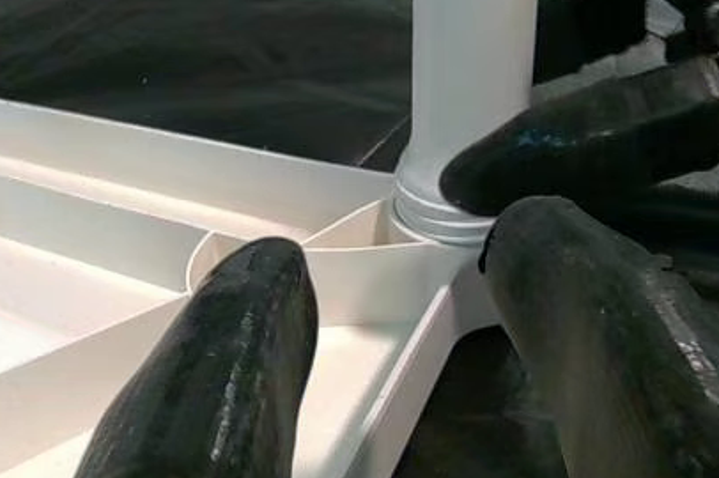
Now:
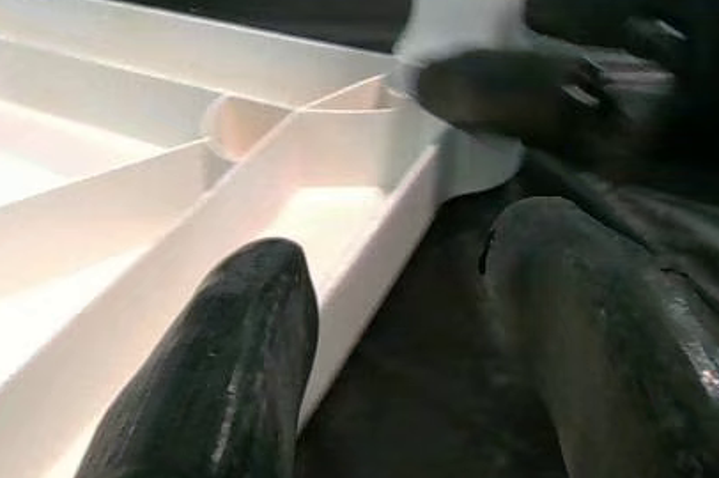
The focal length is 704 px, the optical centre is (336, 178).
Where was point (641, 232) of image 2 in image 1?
hidden
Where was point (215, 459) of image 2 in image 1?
on the gripper
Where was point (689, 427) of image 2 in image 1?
on the gripper
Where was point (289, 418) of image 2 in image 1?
on the gripper
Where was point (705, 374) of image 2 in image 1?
on the gripper
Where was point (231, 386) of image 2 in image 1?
on the gripper
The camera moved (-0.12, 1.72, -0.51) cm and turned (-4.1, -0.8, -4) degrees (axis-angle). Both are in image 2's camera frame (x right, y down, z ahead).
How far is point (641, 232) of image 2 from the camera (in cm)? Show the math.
Match in image 1: hidden, so can't triangulate
Depth ≈ 20.0 cm
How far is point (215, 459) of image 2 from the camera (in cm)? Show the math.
Match in image 1: it moves with the camera, so can't triangulate
Depth ≈ 5.8 cm
